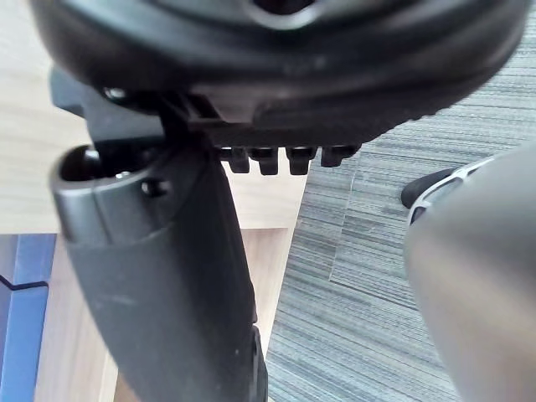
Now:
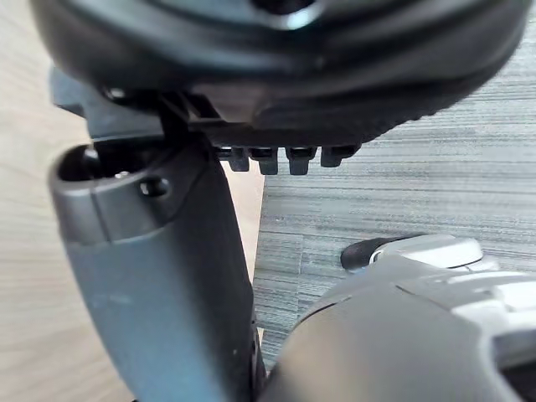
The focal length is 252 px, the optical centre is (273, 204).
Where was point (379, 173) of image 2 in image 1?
hidden
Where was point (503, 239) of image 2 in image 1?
out of view
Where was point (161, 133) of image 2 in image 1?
on the gripper
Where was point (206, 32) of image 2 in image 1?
on the gripper
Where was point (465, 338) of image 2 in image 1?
out of view
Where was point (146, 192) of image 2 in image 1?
on the gripper
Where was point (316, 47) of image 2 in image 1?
on the gripper
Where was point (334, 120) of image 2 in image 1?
on the gripper
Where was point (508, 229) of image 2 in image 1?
out of view
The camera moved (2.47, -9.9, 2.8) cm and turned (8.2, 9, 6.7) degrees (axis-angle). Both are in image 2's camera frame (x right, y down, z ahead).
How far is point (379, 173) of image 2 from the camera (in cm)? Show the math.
In image 1: hidden, so can't triangulate
Depth ≈ 55.7 cm
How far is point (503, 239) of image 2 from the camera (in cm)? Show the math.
In image 1: out of view, so can't triangulate
Depth ≈ 47.7 cm
